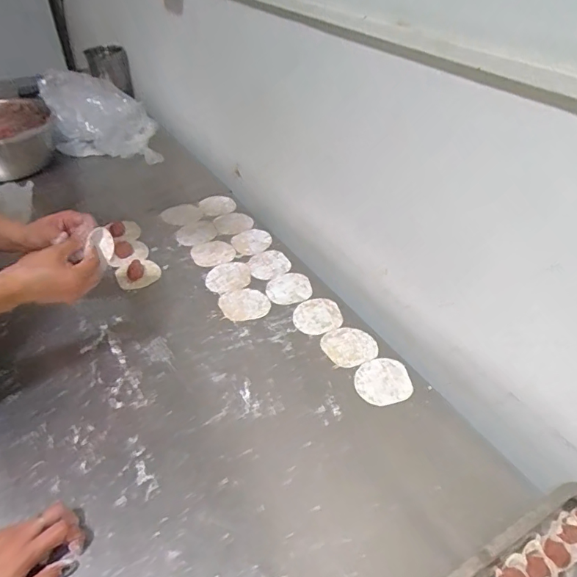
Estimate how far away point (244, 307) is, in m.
0.808
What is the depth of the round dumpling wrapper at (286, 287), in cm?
83.9
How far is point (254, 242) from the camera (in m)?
0.947
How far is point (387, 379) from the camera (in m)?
0.677
